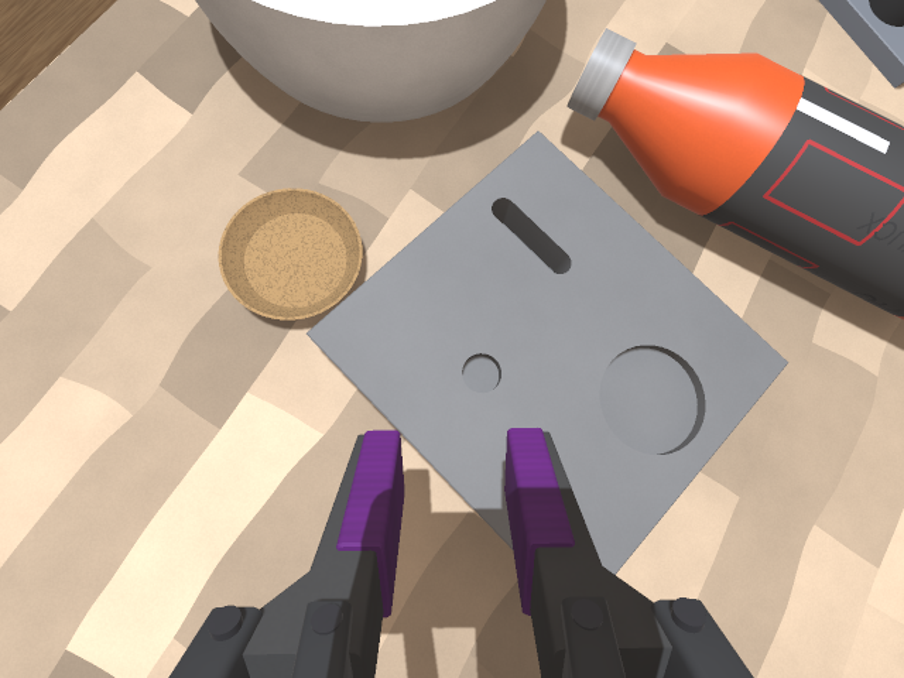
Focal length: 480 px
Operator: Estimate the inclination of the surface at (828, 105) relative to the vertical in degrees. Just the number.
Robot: 81
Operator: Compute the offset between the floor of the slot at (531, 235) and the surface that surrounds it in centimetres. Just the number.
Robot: 2
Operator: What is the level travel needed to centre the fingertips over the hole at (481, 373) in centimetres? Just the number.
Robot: 3
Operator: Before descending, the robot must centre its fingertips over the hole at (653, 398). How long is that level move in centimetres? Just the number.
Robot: 8
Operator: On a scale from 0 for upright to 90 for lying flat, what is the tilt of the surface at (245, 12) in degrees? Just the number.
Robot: 2
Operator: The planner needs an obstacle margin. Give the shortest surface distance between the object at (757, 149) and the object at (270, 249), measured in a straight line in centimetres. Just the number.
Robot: 10
